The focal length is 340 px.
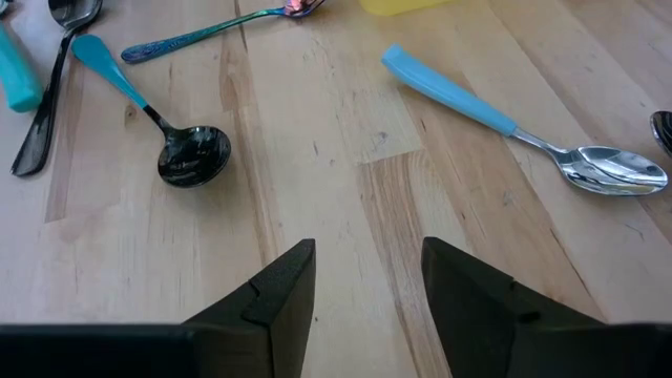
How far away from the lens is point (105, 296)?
6.60 inches

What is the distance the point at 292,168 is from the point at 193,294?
0.082 m

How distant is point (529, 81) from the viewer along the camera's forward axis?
207 mm

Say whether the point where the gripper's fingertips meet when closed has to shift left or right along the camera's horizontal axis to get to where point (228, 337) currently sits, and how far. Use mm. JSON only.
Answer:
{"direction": "left", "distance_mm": 24}

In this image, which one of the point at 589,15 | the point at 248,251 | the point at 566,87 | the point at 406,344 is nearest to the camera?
the point at 406,344

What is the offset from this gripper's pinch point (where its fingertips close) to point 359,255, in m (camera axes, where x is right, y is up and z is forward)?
(0.000, -0.012, 0.057)

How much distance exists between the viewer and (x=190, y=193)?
191 millimetres

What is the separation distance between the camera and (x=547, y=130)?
0.190 meters

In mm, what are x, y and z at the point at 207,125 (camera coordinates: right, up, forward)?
(-83, 42, 213)

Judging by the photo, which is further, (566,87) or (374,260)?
(566,87)

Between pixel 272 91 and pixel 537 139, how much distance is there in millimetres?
160

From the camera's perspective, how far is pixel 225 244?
175 millimetres

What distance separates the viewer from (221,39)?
25.0cm

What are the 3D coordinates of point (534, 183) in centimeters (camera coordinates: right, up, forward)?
(10.2, 0.5, 17.6)

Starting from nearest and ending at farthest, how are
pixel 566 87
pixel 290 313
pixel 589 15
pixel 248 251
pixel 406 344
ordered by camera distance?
pixel 290 313 < pixel 406 344 < pixel 248 251 < pixel 566 87 < pixel 589 15

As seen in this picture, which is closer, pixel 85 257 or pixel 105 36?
pixel 85 257

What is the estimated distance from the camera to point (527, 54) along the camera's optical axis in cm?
21.8

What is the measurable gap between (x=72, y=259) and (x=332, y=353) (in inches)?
5.74

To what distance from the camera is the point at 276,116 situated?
211 mm

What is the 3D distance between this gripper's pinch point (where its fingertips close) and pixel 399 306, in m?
0.058

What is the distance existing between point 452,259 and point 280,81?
0.179 m

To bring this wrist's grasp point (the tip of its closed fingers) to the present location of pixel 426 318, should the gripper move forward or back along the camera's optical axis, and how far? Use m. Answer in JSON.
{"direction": "forward", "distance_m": 0.041}

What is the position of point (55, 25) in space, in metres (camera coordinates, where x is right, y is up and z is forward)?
(-0.231, 0.136, 0.274)

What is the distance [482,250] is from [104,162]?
222 millimetres

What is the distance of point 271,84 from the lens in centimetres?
22.4

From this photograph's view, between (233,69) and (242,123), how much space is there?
49mm

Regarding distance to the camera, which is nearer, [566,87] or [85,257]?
[85,257]
